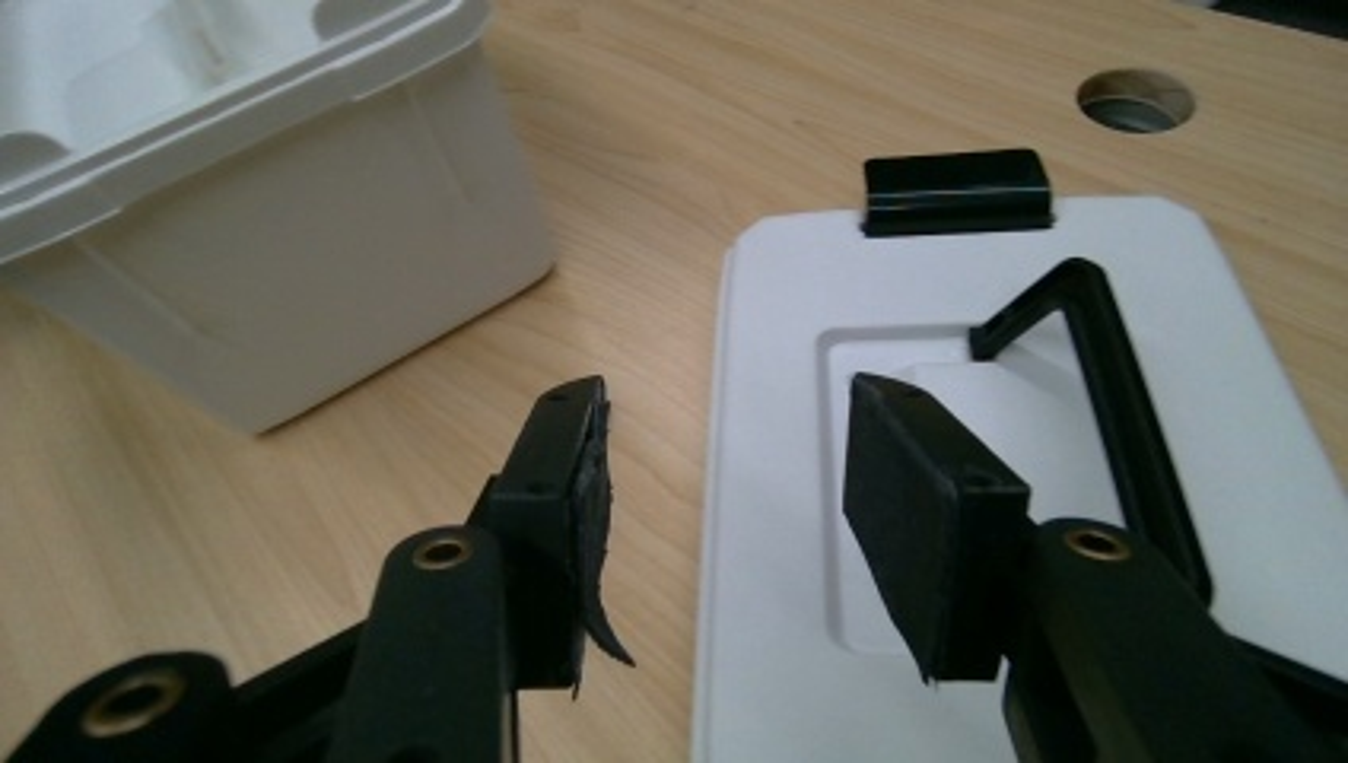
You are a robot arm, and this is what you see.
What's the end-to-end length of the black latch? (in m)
Around 0.065 m
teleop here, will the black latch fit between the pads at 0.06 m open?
Yes
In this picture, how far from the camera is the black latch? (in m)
Around 0.256 m
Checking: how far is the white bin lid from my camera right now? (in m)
Around 0.226 m
